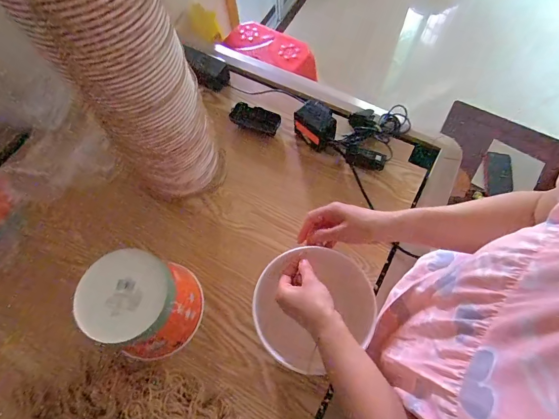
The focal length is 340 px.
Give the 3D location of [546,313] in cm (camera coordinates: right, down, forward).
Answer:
(20.2, 7.8, 25.6)

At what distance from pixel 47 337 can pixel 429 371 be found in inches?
23.91

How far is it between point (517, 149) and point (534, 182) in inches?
4.76

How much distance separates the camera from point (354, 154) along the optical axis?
2.198 ft

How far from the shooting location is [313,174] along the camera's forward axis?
0.675 metres

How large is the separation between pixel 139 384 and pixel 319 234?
34.7 centimetres

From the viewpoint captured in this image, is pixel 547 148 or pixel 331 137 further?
pixel 547 148

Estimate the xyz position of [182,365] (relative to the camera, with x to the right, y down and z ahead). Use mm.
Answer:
(-152, 243, 526)

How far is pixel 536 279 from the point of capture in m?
0.274

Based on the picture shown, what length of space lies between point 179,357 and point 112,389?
101 millimetres

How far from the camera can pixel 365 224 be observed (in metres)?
0.463

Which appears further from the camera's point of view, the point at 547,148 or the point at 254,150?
the point at 547,148

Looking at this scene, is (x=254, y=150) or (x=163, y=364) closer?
(x=163, y=364)

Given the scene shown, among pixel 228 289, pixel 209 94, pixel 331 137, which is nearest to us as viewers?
pixel 228 289

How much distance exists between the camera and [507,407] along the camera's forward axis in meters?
0.243

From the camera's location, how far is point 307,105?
2.164ft

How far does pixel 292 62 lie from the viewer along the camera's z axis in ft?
3.393

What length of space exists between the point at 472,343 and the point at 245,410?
36.0 centimetres

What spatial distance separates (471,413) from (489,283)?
0.365 feet

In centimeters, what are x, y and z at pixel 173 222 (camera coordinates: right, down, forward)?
(-20.1, 2.4, 64.2)

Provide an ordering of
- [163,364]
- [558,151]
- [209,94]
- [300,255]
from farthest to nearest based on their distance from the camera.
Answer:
[558,151], [209,94], [163,364], [300,255]

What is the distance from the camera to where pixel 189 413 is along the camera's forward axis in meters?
0.474

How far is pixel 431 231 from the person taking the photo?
453 mm
